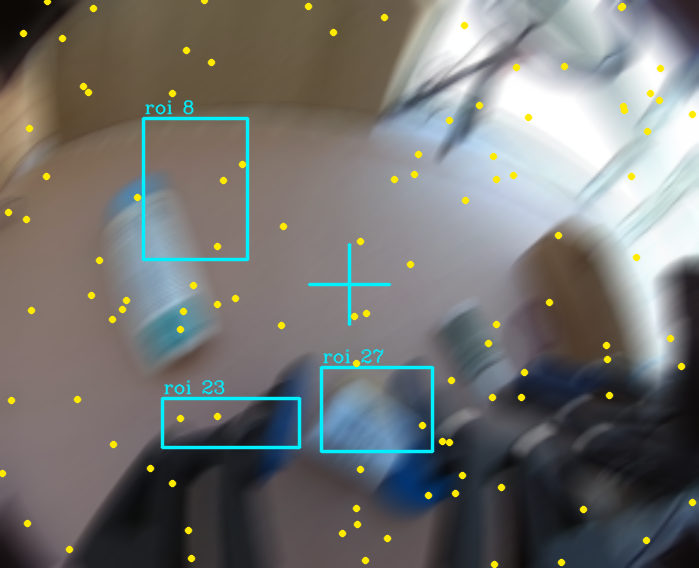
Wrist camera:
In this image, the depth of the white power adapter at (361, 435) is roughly 4.8 in.
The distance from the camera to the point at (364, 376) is 6.3 in.
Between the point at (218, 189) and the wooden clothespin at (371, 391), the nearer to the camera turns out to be the wooden clothespin at (371, 391).
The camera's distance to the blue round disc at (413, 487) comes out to 4.8 in.
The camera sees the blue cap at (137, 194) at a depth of 5.4 in.
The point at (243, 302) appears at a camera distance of 6.3 in.
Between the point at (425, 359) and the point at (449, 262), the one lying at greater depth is the point at (449, 262).
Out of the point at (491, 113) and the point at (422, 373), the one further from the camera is the point at (491, 113).
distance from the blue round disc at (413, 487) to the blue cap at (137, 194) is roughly 10.4 in
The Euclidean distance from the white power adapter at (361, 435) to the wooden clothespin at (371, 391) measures 1.2 in.
